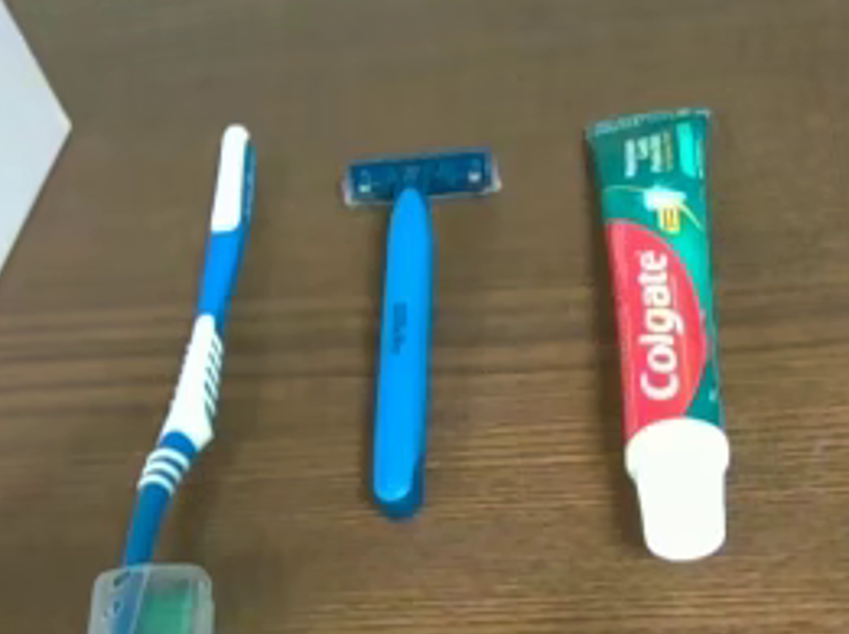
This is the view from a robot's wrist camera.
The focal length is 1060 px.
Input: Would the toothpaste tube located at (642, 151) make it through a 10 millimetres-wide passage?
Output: No
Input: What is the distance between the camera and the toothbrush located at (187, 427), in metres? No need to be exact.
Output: About 0.25 metres
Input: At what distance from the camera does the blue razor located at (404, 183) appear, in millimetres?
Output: About 299 millimetres
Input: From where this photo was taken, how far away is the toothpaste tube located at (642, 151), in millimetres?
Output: About 283 millimetres
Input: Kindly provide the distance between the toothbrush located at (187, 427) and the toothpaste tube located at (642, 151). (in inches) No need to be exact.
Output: About 5 inches
